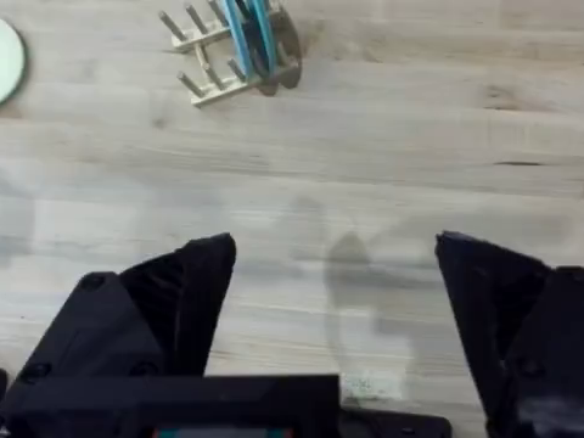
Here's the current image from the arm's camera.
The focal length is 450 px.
Query: How far away does point <99, 173> sit from the point where this was shot (centimetres)?
Result: The depth is 53.2 cm.
Query: Please tell me the depth of point <428, 380> as seen from the camera. [centimetres]
Result: Close to 46.7 cm.
Query: Let me check the distance from point <268, 156> to point <99, 173>. [centimetres]
Result: Around 19.7 cm, point to point.
Query: camera to point <268, 156> distance pls
[centimetres]
Result: Approximately 50.3 cm.
Query: Please tell me the depth of point <184, 66> as seen from the camera. [centimetres]
Result: It's 52.3 cm away.
Query: Please tell me the depth of point <361, 190> as seen from the camera. [centimetres]
Result: Somewhere near 48.5 cm.
